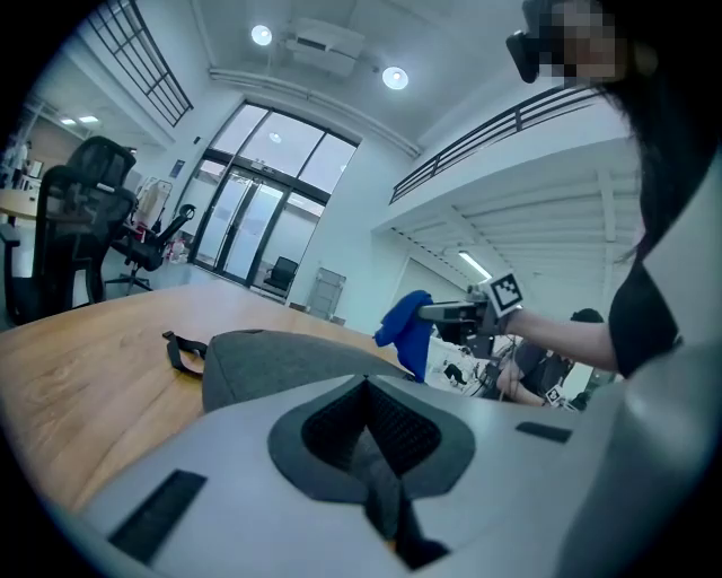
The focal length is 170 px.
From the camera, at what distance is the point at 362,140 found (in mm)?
3593

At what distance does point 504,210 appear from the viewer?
1.79 meters

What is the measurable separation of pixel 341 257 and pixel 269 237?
1752 millimetres

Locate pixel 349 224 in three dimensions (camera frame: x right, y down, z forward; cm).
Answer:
(-32.0, -152.0, 378.8)

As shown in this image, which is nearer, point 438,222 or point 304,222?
point 438,222

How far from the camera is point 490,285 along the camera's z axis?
0.25 m

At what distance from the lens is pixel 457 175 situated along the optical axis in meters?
1.62

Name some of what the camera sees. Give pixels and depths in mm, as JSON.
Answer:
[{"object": "cloth", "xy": [405, 329], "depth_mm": 317}, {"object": "backpack", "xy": [282, 359], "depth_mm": 182}]

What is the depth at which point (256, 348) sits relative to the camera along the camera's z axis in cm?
18.7

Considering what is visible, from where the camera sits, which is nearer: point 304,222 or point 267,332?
point 267,332

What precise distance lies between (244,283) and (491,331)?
4.39 meters

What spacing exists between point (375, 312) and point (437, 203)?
287.2 centimetres

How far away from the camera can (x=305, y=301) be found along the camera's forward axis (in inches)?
143.28

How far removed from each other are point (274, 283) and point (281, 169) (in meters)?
2.77

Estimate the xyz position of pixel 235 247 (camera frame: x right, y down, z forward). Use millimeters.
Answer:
(-2943, -966, 3336)

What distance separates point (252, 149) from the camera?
306.1 cm

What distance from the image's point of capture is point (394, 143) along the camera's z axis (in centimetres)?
364.3

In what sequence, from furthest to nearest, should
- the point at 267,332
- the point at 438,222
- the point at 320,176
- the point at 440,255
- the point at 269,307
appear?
the point at 440,255 → the point at 320,176 → the point at 438,222 → the point at 269,307 → the point at 267,332
